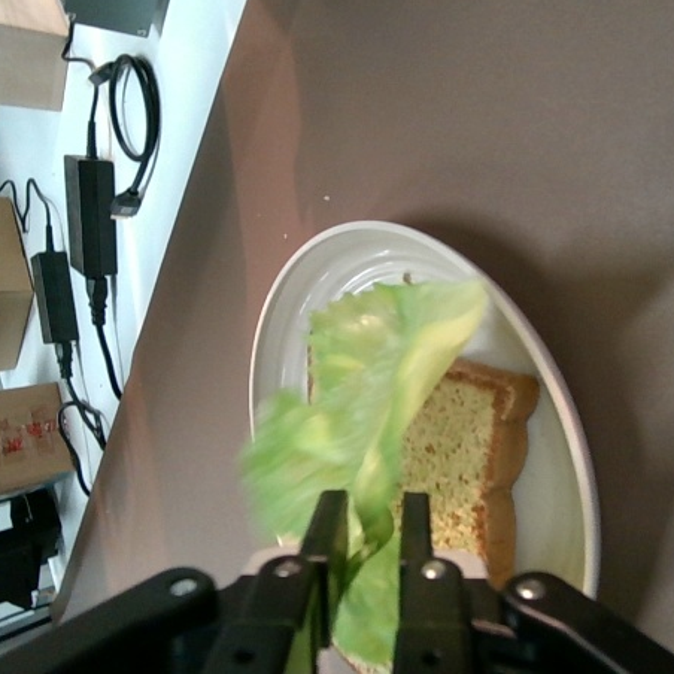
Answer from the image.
how far to the lettuce from gripper tips in each direction
I need it in centimetres. -> Shift 0.2 cm right, 4.9 cm up and 3.0 cm forward.
